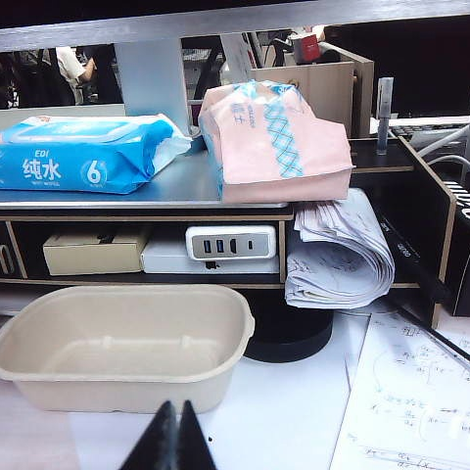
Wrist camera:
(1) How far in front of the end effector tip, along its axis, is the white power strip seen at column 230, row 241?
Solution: approx. 25.8 cm
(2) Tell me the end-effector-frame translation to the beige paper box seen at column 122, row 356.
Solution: 7.9 cm left, 20.4 cm down, 20.3 cm forward
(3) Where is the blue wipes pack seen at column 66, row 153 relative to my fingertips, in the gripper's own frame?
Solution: 13.5 cm left, 6.4 cm down, 30.8 cm forward
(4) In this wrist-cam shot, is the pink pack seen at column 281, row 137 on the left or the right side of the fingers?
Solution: right
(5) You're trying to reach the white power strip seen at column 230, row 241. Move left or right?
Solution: right
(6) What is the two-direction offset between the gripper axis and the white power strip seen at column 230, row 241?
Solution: 1.1 cm right, 12.2 cm down
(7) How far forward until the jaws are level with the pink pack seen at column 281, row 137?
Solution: approx. 27.7 cm
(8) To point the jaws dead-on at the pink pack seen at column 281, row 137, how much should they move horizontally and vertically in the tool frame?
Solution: 5.0 cm right, 3.7 cm down
